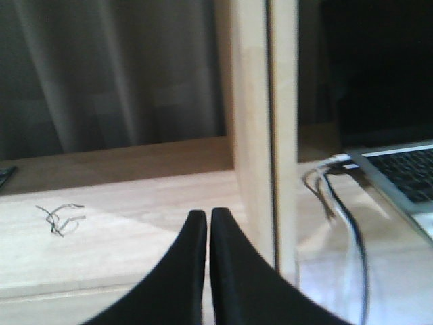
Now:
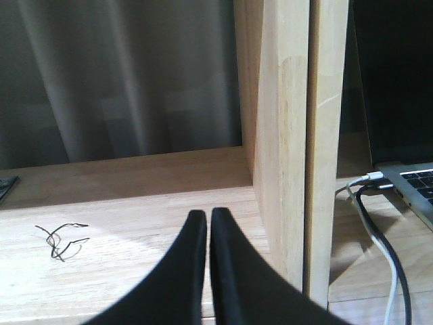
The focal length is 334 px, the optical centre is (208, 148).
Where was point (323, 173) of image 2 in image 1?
[285, 146]
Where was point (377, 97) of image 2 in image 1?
[344, 88]
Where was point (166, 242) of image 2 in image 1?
[155, 219]
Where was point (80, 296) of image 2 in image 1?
[78, 263]
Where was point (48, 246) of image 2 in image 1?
[48, 224]
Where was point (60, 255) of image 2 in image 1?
[59, 231]
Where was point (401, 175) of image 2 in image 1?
[364, 157]
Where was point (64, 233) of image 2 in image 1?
[62, 213]
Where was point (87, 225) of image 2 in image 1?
[83, 206]
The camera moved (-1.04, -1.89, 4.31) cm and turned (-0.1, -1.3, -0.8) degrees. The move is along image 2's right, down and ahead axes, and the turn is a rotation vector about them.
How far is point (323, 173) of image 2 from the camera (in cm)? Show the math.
In image 1: (285, 146)
Lens distortion: small
Corrected for the turn = (285, 146) rotated by (0.1, 1.3, 0.8) degrees = (293, 147)
Disparity in x = 293 - 323 = -30 px
Pixels from centre = 293 - 208 = 85 px
Depth = (focal length * move right - pixels from centre * move ahead) / disparity = (334 * (-1.04) - 85 * 4.31) / (-30) = (-347.36 - 366.35) / (-30) = -713.71 / (-30) = 23.8 cm
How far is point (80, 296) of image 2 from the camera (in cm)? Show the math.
In image 1: (78, 263)
Lens distortion: small
Corrected for the turn = (78, 263) rotated by (0.1, 1.3, 0.8) degrees = (85, 260)
Disparity in y = 260 - 296 = -36 px
Pixels from centre = 260 - 148 = 112 px
Depth = (focal length * move down - pixels from centre * move ahead) / disparity = (334 * (-1.89) - 112 * 4.31) / (-36) = (-631.26 - 482.72) / (-36) = -1113.98 / (-36) = 30.9 cm
